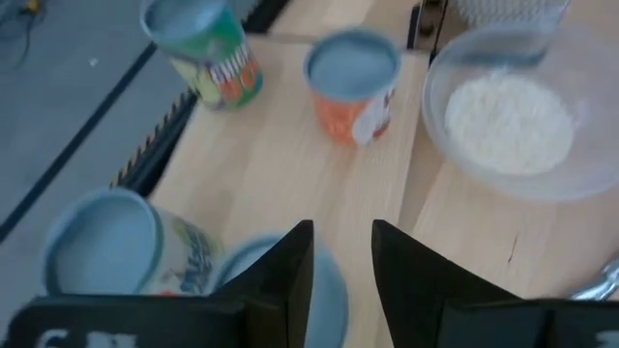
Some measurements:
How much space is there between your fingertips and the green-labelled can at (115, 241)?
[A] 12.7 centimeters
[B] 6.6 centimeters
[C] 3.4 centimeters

[A] 12.7 centimeters

